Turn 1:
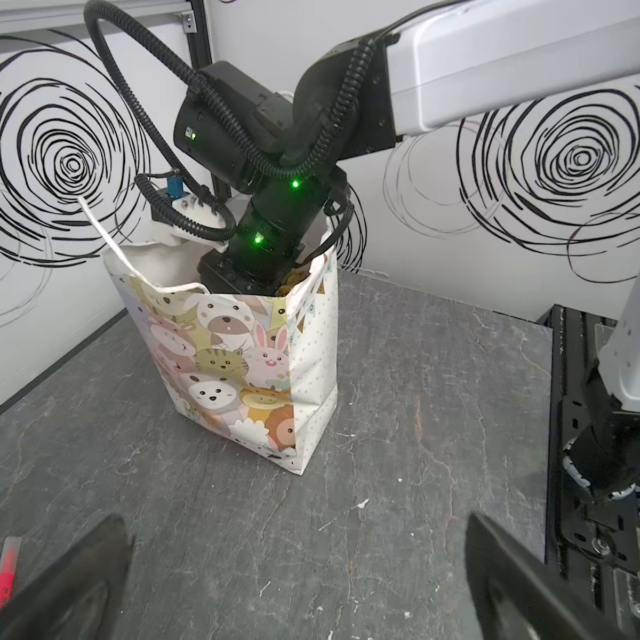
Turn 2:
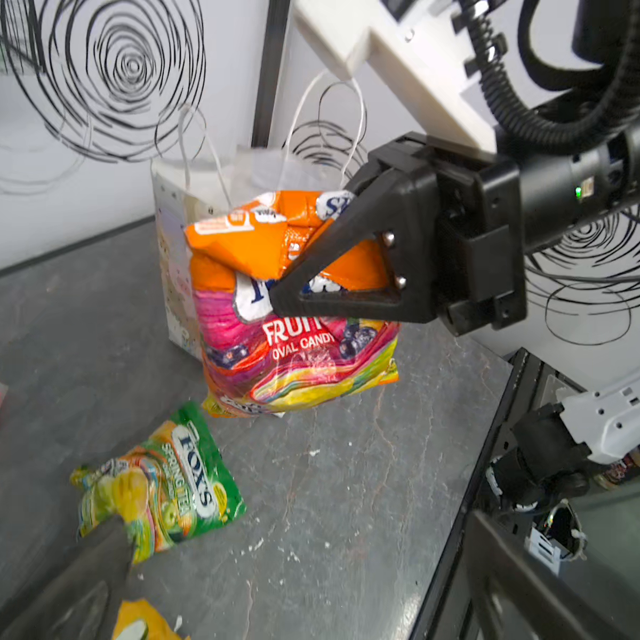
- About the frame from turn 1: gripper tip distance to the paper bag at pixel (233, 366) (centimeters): 25.7
